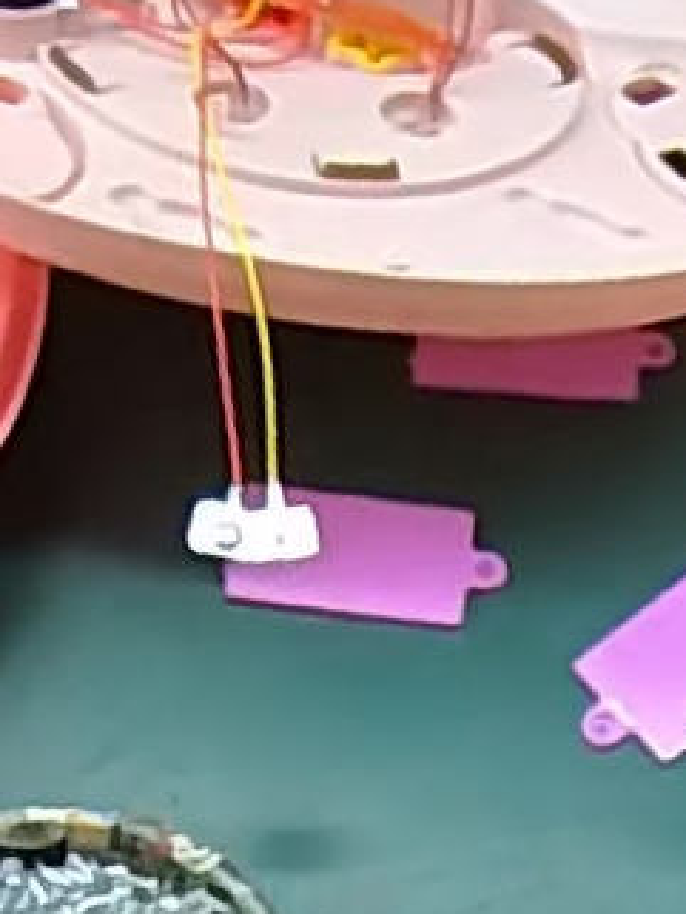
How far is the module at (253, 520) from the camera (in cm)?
36.5
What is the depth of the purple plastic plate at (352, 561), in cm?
46.0
